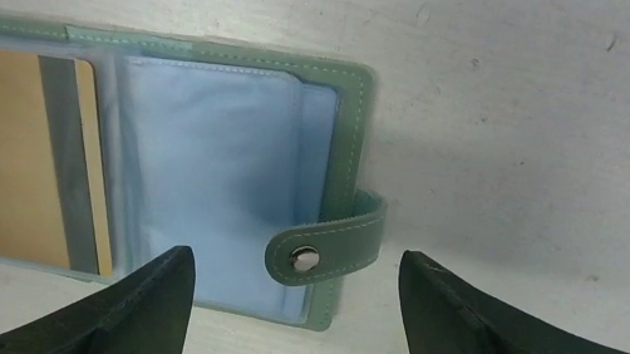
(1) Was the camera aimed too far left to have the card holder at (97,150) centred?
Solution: no
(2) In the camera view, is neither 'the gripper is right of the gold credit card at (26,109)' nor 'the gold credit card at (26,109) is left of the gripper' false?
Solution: yes
